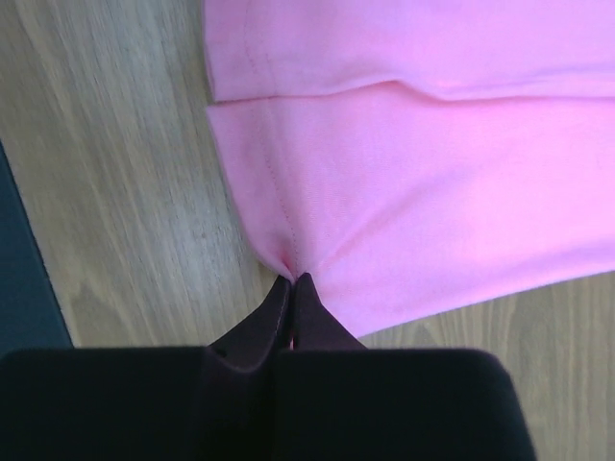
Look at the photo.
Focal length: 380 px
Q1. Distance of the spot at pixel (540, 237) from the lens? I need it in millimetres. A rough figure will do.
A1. 196 mm

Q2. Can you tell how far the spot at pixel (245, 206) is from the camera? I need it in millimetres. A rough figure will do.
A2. 179 mm

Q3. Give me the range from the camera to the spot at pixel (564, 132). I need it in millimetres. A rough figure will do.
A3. 180 mm

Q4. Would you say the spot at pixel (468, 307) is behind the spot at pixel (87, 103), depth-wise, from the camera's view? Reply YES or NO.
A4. YES

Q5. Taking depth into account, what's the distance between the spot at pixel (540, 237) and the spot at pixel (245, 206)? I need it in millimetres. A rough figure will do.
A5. 152 mm

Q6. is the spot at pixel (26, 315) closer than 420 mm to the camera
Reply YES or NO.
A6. YES

